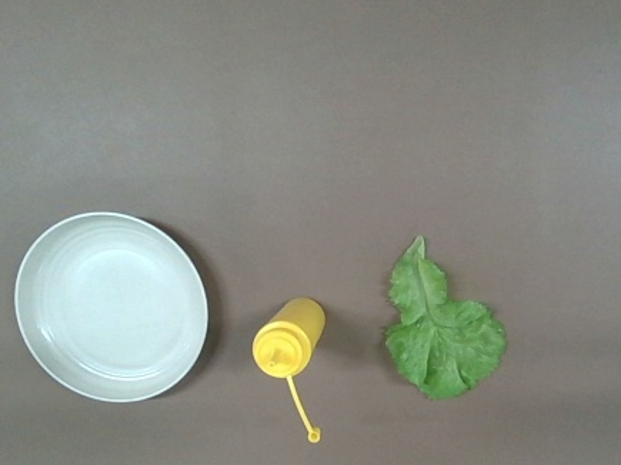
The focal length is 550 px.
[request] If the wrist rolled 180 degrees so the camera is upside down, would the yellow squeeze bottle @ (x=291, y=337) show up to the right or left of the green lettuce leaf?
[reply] Right
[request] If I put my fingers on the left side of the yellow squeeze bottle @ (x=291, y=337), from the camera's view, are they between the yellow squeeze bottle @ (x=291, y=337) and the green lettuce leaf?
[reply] No
